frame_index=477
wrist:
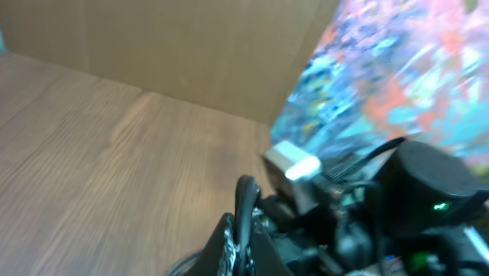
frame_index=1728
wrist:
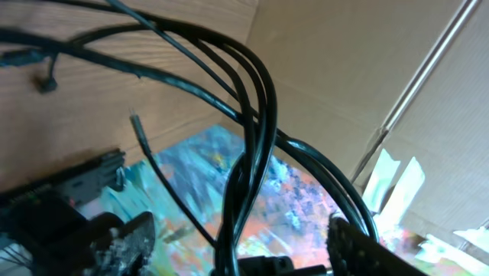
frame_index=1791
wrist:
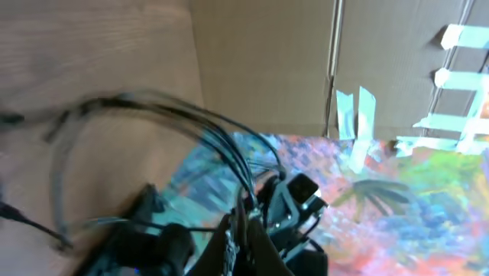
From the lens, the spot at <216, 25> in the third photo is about 771 millimetres away.
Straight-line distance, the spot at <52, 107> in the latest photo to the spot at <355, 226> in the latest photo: 1145 millimetres.
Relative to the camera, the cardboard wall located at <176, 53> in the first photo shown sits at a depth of 696 millimetres.
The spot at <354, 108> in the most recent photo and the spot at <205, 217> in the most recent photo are 875 millimetres apart.
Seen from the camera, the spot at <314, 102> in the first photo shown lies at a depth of 826 millimetres.
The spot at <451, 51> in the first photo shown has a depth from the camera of 718 millimetres.
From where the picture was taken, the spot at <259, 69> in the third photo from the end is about 733 millimetres away.
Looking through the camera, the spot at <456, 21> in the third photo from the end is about 663 millimetres away.
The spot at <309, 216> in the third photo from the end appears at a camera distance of 180 millimetres.
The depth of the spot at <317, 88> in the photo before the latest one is 668 millimetres.
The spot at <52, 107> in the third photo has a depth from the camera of 354 millimetres.
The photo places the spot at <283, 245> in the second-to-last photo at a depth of 902 millimetres.
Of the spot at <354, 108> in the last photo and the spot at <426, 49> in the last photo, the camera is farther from the spot at <354, 108> in the last photo.
